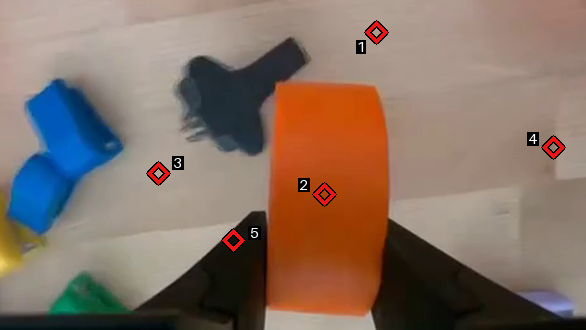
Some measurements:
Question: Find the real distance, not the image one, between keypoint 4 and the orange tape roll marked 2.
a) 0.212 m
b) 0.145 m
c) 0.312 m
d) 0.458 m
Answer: b

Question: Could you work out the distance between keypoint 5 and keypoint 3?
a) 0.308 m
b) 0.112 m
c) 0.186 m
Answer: b

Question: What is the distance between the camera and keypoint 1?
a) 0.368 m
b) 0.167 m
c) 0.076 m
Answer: b

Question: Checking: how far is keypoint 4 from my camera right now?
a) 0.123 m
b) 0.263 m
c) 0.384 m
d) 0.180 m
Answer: d

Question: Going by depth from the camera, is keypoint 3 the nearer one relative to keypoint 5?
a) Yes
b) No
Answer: b

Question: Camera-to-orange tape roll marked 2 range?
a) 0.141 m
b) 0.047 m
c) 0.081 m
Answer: c

